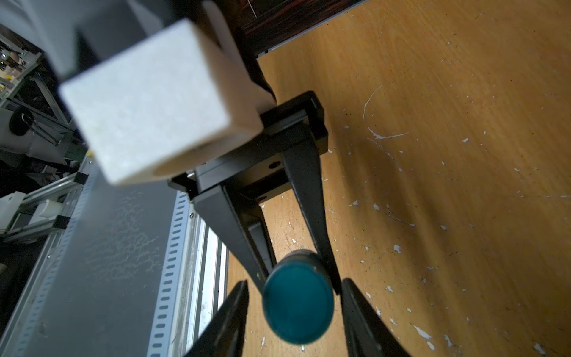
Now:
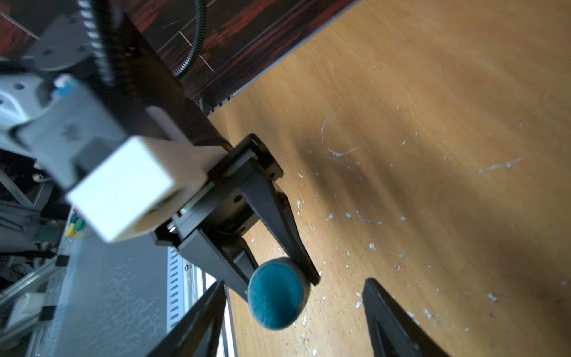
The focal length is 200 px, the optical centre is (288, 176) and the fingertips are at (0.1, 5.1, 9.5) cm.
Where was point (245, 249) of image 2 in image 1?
[261, 220]
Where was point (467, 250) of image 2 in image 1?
[519, 285]
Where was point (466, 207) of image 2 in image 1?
[531, 234]
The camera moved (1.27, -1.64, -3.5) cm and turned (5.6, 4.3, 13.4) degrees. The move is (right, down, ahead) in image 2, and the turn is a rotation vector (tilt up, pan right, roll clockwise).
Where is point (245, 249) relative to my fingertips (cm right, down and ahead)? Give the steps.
Match in image 1: (261, 220)
Lens distortion: small, but non-square pixels can throw off triangulation
Depth by eye ≈ 17.1 cm
Right of the camera ≈ -3.7 cm
Down from the camera ≈ 5.8 cm
From the fingertips = (right, down, depth) − fingertips = (-3.7, 5.8, 17.1) − (0.1, 5.1, 9.5) = (-3.8, 0.7, 7.6) cm
Between the fingers? no
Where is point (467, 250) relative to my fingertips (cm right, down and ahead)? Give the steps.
Match in image 1: (519, 285)
Lens distortion: small
Without the rotation = (519, 285) rotated by (-5.6, -4.3, -13.4) degrees = (515, 247)
Shift in x = 515 − 467 = 48 px
Pixels from centre = 515 − 288 = 227 px
Depth = (focal length × move right − pixels from centre × move ahead) ÷ shift = (200 × 1.27 − 227 × (-3.5)) ÷ 48 = (254 − (-794.5)) ÷ 48 = 1048.5 ÷ 48 = 21.8 cm
Right of the camera ≈ 19.5 cm
Down from the camera ≈ 7.5 cm
From the fingertips = (right, down, depth) − fingertips = (19.5, 7.5, 21.8) − (0.1, 5.1, 9.5) = (19.4, 2.4, 12.3) cm
Between the fingers? no
